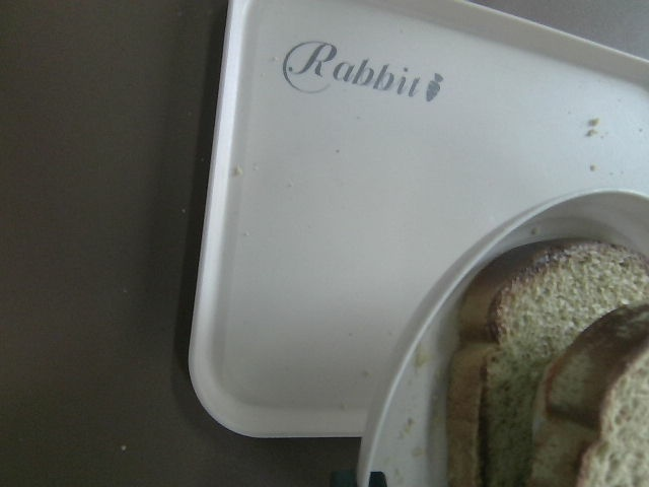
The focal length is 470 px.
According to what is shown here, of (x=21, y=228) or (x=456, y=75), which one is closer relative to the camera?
(x=21, y=228)

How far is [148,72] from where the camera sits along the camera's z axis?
0.21 metres

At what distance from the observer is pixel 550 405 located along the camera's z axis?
0.477 ft

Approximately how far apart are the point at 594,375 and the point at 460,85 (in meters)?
0.18

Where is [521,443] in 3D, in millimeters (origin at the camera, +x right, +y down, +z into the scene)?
(65, 65, 156)

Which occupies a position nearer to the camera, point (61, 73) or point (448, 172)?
point (61, 73)

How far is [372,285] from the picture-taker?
23.5 cm

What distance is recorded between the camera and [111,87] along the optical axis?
20.7 cm

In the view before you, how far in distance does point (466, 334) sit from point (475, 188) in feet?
0.38

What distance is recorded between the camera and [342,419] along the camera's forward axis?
218mm

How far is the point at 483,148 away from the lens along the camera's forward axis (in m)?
0.26

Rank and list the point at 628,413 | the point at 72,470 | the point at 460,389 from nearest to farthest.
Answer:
the point at 628,413 → the point at 460,389 → the point at 72,470

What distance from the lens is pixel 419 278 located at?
0.799 ft

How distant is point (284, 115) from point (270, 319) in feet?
0.32

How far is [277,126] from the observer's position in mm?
227

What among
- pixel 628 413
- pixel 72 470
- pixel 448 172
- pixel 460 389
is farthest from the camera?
pixel 448 172

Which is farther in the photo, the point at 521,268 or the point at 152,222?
the point at 152,222

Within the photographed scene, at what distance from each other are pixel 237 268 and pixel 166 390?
0.06 metres

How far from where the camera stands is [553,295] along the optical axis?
163mm

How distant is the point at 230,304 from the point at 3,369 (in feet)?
0.30

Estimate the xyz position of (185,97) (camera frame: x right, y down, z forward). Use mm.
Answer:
(-64, -68, 216)

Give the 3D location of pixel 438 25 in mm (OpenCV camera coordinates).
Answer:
(63, -122, 260)

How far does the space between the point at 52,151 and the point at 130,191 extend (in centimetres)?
3.5
